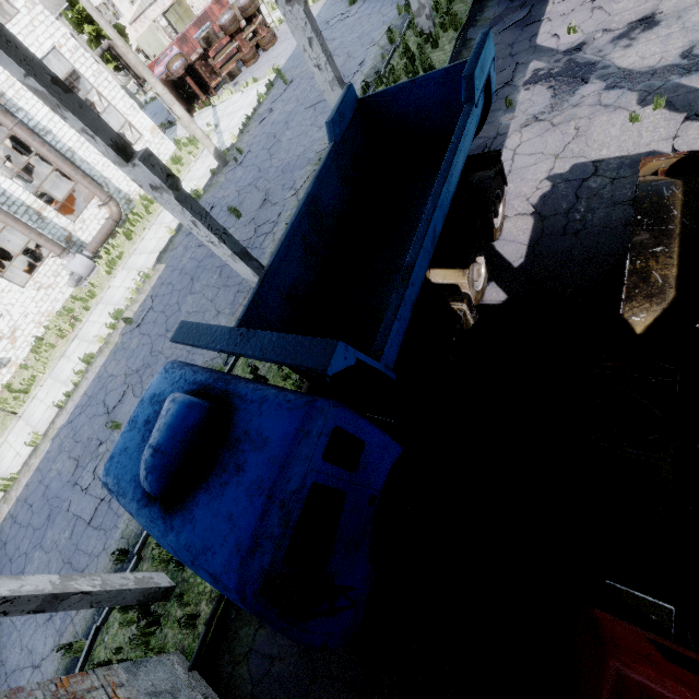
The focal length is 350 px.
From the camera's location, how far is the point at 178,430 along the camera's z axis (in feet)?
11.1

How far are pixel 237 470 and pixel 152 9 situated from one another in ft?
167

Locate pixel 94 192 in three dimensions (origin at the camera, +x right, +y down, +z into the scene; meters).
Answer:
(-14.33, -8.81, 19.64)

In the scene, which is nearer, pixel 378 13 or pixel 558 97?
pixel 558 97

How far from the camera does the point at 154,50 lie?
1460 inches

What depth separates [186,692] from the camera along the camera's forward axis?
227 inches

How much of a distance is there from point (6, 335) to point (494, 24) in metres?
25.7

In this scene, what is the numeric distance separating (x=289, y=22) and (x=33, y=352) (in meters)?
19.2

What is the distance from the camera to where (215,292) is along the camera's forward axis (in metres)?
12.3

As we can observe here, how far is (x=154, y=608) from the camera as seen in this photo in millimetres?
7406

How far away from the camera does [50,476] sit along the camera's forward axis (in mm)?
11898

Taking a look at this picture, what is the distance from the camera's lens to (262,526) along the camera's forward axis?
9.21 feet

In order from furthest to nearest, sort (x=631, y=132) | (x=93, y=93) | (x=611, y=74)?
(x=93, y=93)
(x=611, y=74)
(x=631, y=132)

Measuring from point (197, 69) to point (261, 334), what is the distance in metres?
29.0

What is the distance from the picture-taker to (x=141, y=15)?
118 feet

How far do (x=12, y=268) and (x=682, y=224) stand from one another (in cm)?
3442

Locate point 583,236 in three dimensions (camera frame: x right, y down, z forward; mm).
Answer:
(4451, -2148, 6641)

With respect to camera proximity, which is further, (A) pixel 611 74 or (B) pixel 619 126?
(A) pixel 611 74

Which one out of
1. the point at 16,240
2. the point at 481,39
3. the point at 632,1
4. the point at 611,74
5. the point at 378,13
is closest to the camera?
the point at 481,39

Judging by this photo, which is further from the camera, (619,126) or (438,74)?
(619,126)

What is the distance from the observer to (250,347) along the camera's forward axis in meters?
3.85

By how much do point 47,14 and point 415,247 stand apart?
26.7 m

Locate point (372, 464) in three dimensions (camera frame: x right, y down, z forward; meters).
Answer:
(0.27, 1.30, 3.95)
